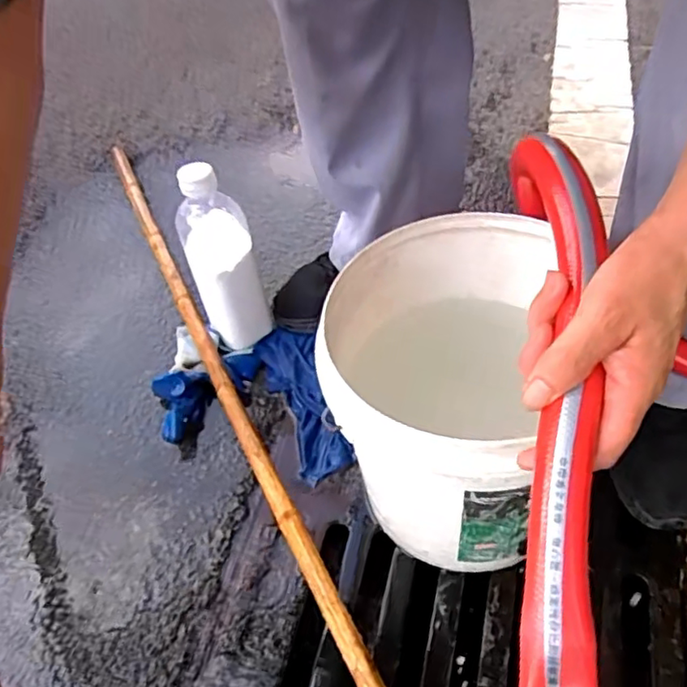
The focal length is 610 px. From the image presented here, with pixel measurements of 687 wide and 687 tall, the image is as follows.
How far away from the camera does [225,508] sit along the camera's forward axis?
2.233 feet

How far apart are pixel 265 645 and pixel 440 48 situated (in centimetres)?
59.4

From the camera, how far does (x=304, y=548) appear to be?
0.58 m

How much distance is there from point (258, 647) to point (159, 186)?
2.626 ft

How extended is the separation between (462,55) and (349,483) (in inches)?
17.83

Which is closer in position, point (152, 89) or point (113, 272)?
point (113, 272)

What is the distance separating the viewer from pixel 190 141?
1.21 m

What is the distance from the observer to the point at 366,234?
0.72 meters

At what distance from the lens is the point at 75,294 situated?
933 mm

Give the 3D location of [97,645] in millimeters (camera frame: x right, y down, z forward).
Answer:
(-241, 298, 586)

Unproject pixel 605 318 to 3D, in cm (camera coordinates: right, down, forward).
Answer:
(13.0, -1.1, 29.8)

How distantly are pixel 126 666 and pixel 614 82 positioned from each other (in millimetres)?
1255

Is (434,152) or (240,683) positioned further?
(434,152)

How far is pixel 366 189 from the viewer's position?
0.67m

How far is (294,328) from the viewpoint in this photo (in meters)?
0.83

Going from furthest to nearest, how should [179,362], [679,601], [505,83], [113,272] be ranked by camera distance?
[505,83] > [113,272] > [179,362] > [679,601]

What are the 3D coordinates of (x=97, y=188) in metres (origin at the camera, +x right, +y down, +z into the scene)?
(-0.421, -0.259, 1.128)

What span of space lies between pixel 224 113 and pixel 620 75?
76.5cm

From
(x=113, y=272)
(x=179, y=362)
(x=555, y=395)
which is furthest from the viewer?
(x=113, y=272)

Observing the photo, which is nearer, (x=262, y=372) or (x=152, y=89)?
(x=262, y=372)

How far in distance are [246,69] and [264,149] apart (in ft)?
1.02

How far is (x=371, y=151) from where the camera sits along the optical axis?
638 millimetres

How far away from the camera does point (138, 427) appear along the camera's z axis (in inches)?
30.42
